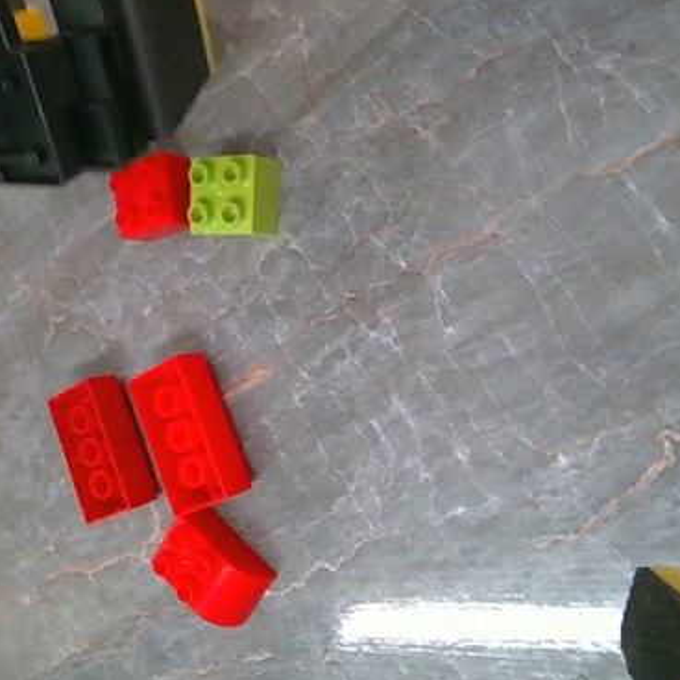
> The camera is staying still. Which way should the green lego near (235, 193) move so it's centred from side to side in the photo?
Right
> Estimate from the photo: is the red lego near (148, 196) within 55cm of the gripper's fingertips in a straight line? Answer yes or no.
Yes
